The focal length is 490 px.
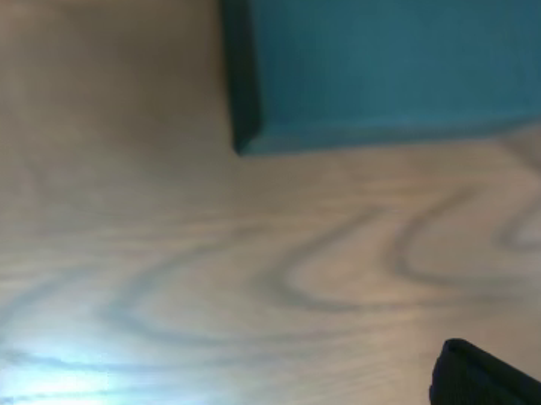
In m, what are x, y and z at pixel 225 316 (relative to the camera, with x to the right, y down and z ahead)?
(-0.033, 0.081, 0.344)

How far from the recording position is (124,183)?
12.99 inches

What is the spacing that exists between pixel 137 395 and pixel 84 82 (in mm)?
221

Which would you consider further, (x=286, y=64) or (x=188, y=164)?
(x=188, y=164)

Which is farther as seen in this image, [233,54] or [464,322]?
[464,322]

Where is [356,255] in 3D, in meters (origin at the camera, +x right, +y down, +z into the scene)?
(0.063, 0.039, 0.373)

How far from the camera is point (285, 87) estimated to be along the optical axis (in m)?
0.278

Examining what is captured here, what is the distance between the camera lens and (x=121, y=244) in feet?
1.073

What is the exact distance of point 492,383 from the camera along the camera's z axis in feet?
0.269

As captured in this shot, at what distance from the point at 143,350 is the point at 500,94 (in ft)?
0.931

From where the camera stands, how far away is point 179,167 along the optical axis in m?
0.341

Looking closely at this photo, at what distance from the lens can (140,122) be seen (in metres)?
0.336

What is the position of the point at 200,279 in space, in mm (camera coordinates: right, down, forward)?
(-50, 54, 340)

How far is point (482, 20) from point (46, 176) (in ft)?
0.982

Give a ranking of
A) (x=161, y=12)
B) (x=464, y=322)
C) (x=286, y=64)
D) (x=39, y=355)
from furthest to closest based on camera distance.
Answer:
(x=464, y=322), (x=161, y=12), (x=39, y=355), (x=286, y=64)

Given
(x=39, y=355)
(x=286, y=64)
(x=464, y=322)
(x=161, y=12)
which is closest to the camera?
(x=286, y=64)

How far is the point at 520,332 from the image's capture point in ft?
1.328

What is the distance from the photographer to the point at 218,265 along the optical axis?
34.4 cm

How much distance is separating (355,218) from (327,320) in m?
0.079

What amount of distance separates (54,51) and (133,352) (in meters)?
0.218

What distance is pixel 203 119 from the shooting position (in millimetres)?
348

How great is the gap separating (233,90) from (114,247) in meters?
0.139
